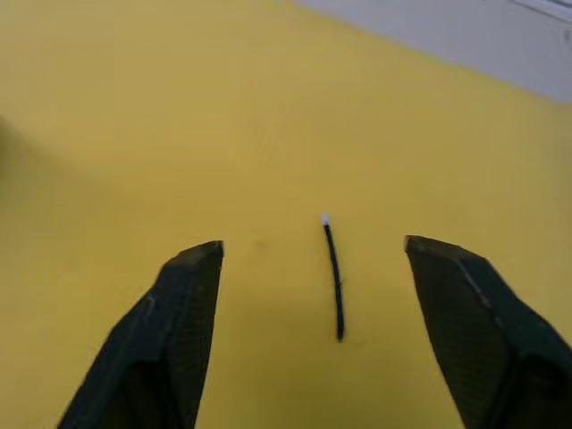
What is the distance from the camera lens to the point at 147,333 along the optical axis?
62mm

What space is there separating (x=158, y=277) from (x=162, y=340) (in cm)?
1.7

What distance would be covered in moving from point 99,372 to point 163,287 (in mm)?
18

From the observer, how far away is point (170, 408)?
6.3 centimetres

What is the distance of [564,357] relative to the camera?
5.9 centimetres

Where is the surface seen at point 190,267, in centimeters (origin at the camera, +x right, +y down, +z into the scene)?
(-2.0, 1.1, 7.6)

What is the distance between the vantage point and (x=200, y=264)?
0.079 meters

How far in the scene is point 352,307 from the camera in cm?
14.0

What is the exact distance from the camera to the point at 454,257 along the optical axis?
0.076m

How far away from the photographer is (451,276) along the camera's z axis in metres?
0.076

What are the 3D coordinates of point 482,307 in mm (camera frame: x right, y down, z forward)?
(38, 17, 65)

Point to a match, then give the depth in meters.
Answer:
[336,278], 0.147 meters

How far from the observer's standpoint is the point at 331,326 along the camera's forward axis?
13.2 centimetres
